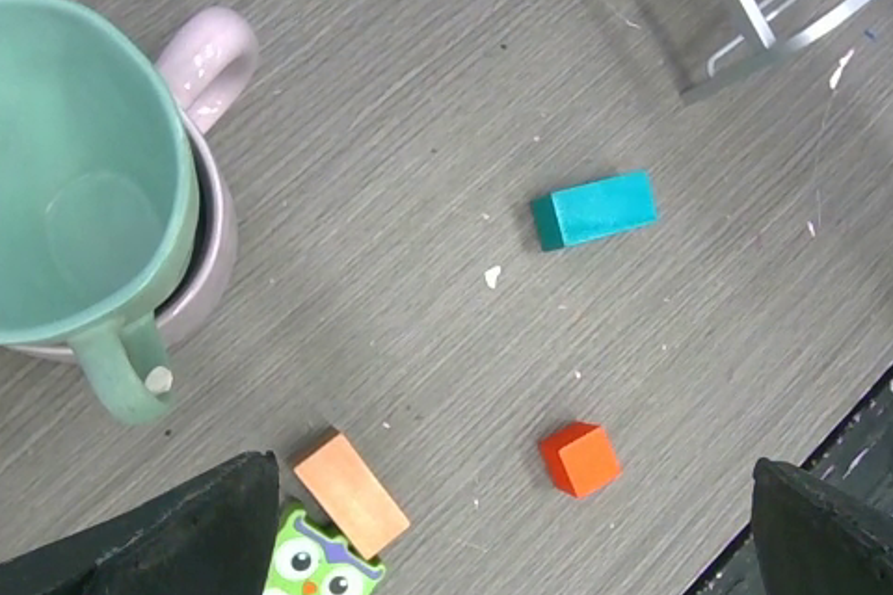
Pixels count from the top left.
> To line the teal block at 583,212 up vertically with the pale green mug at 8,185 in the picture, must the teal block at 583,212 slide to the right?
no
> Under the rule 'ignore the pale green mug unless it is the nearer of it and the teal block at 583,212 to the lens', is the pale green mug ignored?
no
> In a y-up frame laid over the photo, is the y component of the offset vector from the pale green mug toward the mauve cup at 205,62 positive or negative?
positive
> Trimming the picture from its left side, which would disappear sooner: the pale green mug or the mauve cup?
the pale green mug
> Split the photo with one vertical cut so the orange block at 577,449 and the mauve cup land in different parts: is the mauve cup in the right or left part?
left
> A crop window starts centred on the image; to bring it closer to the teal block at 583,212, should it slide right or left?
right
